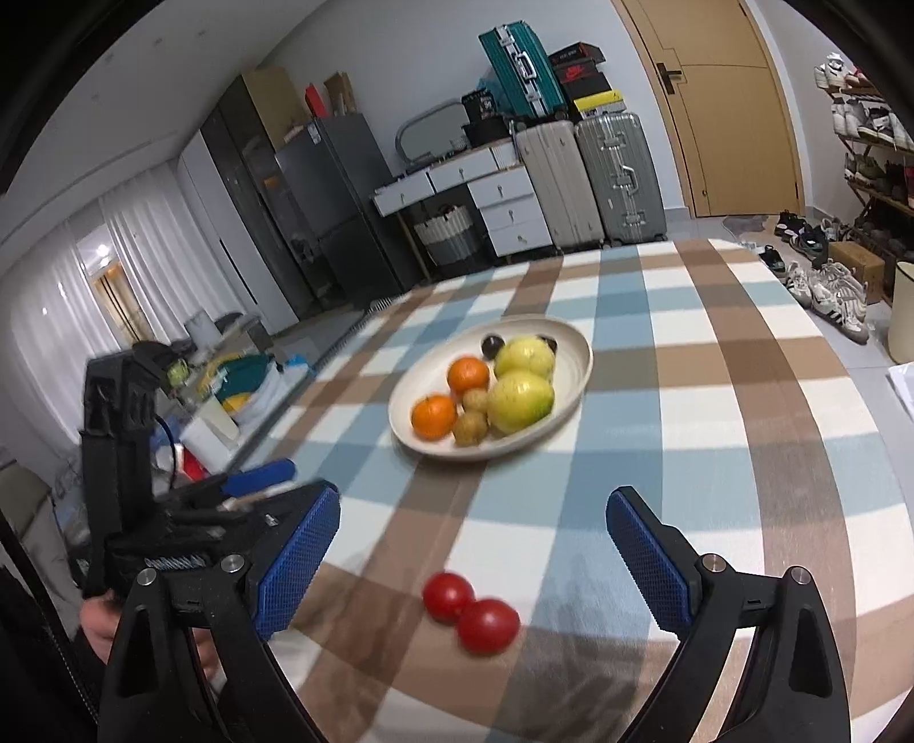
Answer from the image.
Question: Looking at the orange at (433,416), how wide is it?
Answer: 1.6 in

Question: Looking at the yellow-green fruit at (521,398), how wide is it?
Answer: 2.1 in

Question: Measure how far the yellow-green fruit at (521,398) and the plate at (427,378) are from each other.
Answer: 6.5 in

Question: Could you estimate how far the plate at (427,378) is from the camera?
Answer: 15.5 in

